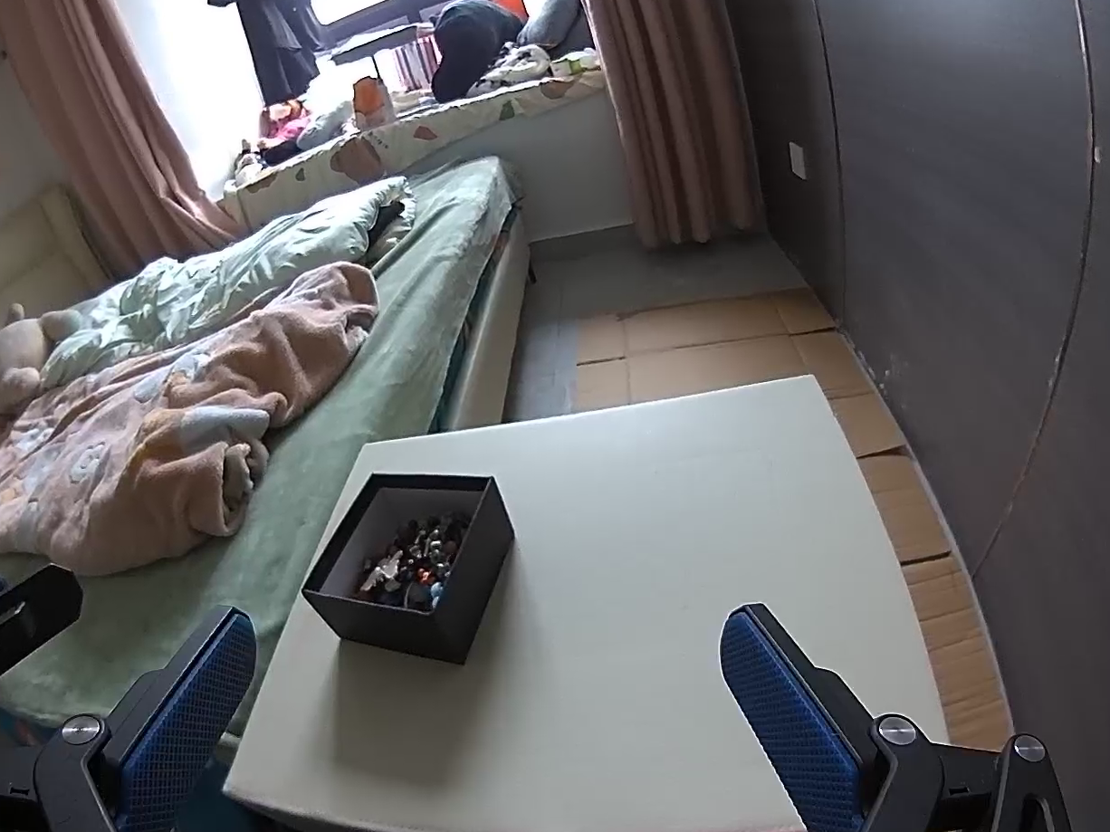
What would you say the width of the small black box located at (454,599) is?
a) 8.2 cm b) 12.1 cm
b
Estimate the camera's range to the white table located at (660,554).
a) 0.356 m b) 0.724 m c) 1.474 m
a
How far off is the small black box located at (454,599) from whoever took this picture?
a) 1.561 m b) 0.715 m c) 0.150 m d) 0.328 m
d
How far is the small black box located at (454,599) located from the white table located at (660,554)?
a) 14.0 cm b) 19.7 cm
a
